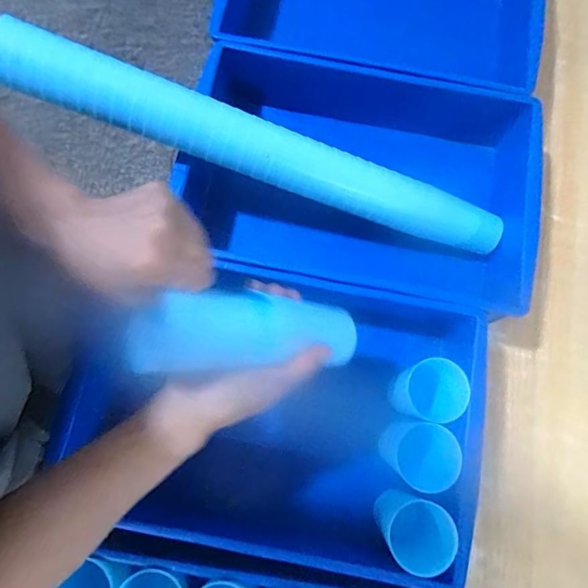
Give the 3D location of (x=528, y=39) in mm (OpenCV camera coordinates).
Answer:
(359, -391, 698)

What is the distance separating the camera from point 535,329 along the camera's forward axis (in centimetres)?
58.4

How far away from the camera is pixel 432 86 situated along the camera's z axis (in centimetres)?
54.0

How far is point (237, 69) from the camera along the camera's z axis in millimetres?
570

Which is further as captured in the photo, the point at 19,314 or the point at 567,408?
the point at 567,408

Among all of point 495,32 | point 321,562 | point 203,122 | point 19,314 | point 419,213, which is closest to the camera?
point 19,314

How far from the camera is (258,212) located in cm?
59.3

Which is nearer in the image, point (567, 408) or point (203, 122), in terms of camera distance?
point (203, 122)

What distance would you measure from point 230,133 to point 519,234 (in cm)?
35.8

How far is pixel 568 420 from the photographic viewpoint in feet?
1.854

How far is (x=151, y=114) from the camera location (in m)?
0.459

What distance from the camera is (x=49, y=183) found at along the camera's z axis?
31.9cm

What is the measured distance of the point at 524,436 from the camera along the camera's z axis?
1.836 feet

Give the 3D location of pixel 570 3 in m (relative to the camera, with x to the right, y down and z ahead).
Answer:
(0.432, -0.453, 0.709)

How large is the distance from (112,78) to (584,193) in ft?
2.046

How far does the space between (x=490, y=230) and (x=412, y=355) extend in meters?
0.179

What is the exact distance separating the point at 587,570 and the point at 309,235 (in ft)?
1.674

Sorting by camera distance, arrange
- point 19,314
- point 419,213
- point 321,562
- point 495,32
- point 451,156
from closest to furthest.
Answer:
point 19,314 < point 321,562 < point 419,213 < point 451,156 < point 495,32

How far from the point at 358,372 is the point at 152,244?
1.139 ft

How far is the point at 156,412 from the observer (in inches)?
13.43

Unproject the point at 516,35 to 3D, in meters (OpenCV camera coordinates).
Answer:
(0.342, -0.398, 0.699)

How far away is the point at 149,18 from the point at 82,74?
1527mm
